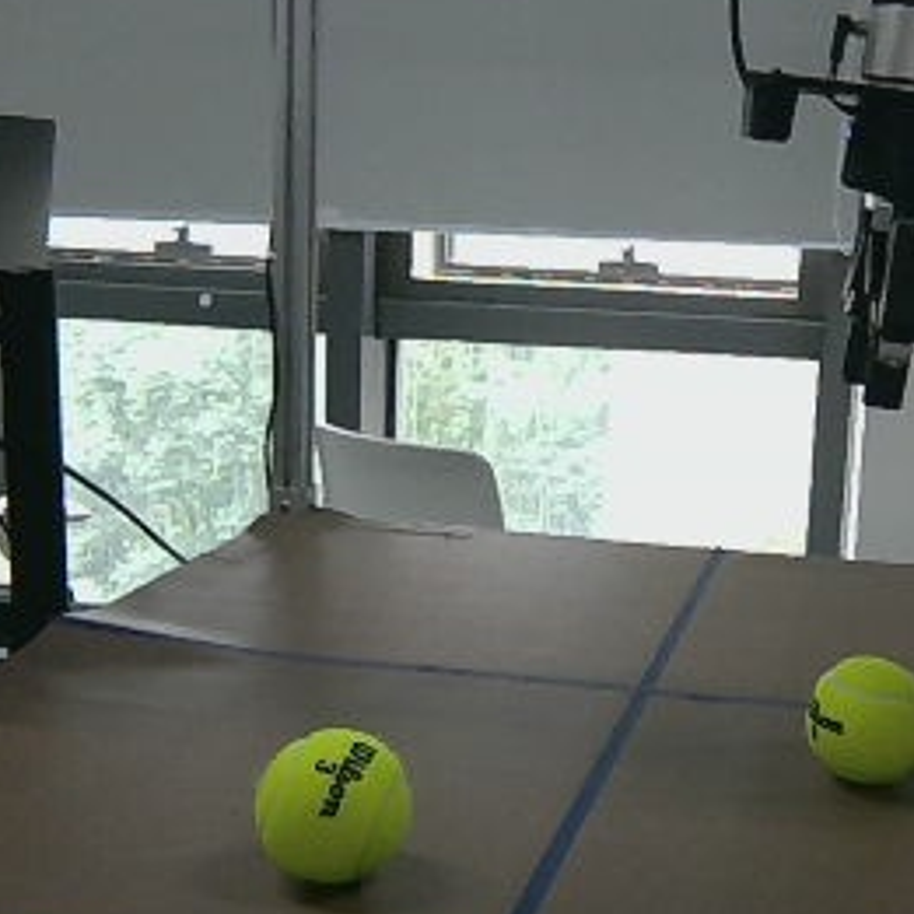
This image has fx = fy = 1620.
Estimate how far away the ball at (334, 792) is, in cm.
69.4
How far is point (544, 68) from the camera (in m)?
1.79
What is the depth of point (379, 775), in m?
0.71
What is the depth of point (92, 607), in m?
1.07
